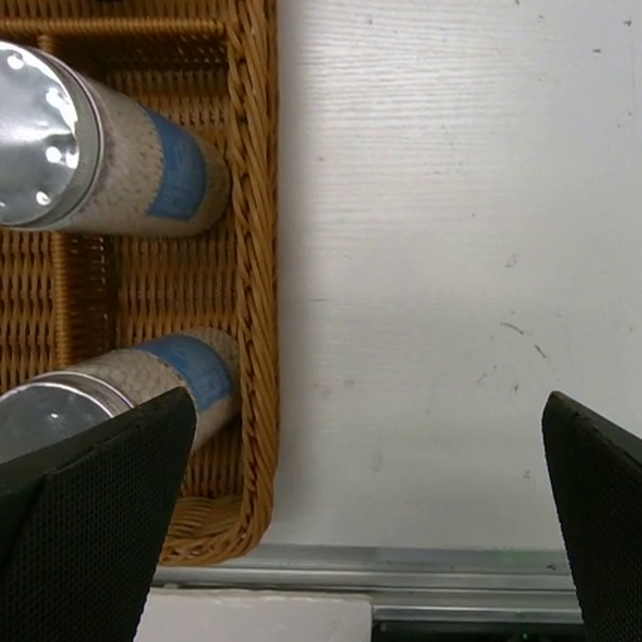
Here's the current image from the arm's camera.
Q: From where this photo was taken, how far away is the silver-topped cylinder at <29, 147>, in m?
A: 0.183
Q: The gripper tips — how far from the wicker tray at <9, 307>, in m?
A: 0.297
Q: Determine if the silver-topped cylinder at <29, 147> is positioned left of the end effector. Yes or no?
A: yes
